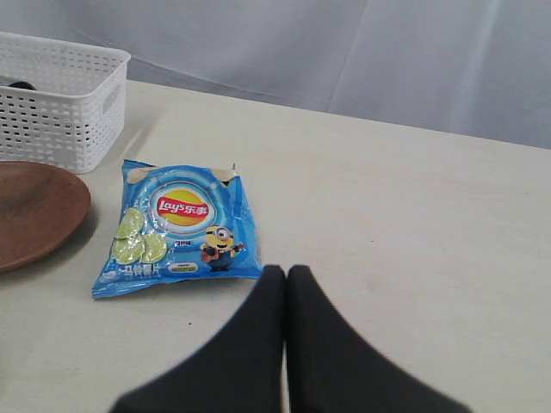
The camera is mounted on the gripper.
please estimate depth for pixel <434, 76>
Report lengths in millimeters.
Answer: Maybe 725 mm.
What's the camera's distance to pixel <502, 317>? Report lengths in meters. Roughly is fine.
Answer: I'd say 0.38 m.
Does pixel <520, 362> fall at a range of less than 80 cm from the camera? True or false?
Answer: true
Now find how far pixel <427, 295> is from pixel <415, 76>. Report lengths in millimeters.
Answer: Just about 458 mm.
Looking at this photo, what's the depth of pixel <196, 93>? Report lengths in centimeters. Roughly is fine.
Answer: Looks like 67 cm.
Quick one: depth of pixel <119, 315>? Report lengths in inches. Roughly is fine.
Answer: Looks like 13 in.
